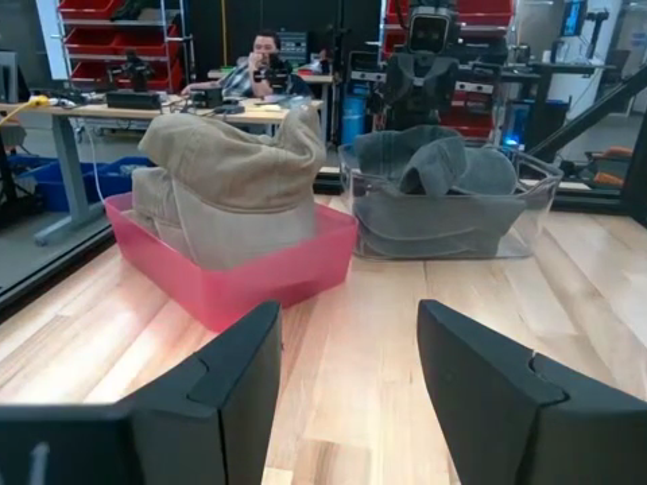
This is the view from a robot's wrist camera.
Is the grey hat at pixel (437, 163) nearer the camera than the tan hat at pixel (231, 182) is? nope
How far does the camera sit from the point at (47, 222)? It's about 280.6 cm away.
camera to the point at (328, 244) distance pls Estimated at 44.4 cm.
